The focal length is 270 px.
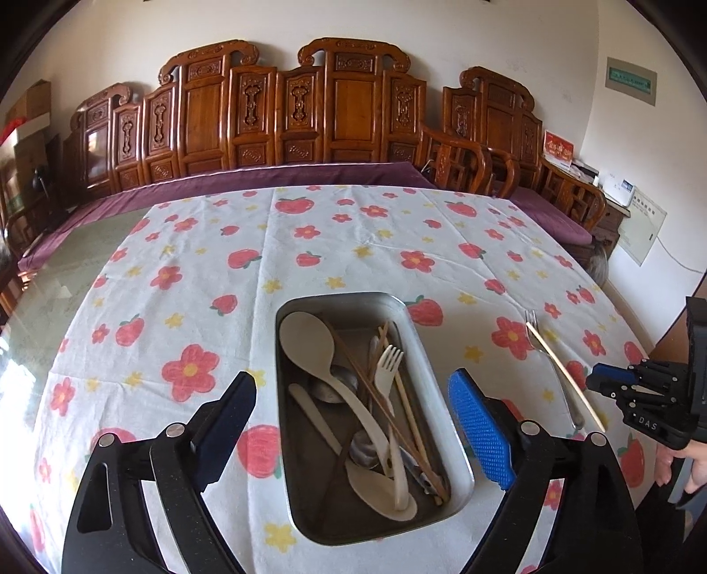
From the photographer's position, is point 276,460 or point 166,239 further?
point 166,239

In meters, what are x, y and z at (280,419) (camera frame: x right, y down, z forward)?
(-0.050, 0.082, 0.169)

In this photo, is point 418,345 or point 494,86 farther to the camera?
point 494,86

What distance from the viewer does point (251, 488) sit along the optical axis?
0.168 meters

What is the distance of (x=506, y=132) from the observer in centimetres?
111.0

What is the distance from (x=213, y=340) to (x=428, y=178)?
1086mm

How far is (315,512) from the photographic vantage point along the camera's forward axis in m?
0.160

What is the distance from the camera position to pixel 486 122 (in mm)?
1081

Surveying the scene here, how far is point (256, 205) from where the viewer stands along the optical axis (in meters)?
0.513

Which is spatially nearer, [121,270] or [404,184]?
[121,270]

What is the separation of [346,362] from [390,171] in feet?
3.289

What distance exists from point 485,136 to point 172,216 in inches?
56.85

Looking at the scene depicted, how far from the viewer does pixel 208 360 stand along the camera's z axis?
0.251 m

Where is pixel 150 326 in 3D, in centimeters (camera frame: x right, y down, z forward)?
(-25.3, 3.3, 27.1)

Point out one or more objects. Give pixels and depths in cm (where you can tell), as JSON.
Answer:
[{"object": "white plastic fork", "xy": [387, 367], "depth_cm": 24.8}, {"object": "white rice spoon", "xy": [309, 342], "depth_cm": 24.8}, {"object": "grey metal tray", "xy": [429, 390], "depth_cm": 20.7}, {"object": "purple cloth", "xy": [265, 183]}]

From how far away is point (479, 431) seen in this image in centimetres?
8.3

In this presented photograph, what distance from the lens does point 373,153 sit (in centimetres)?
112.9

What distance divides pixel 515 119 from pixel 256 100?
135.4cm
